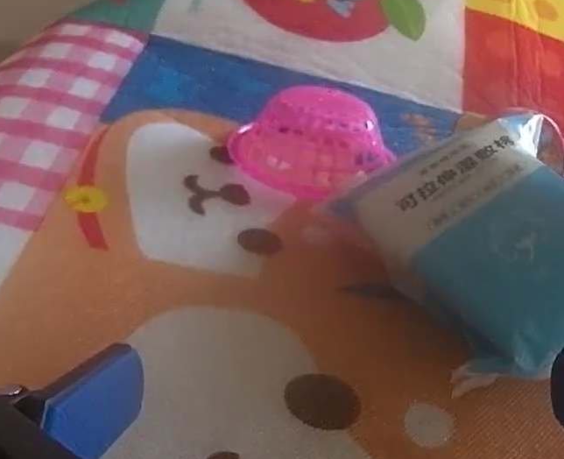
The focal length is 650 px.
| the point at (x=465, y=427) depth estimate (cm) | 19 |
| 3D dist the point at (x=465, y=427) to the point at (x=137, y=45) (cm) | 28 |
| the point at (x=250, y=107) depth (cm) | 34 |
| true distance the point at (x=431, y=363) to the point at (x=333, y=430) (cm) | 5 |
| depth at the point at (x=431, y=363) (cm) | 21 |
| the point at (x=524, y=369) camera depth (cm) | 18 |
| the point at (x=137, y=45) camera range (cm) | 36 |
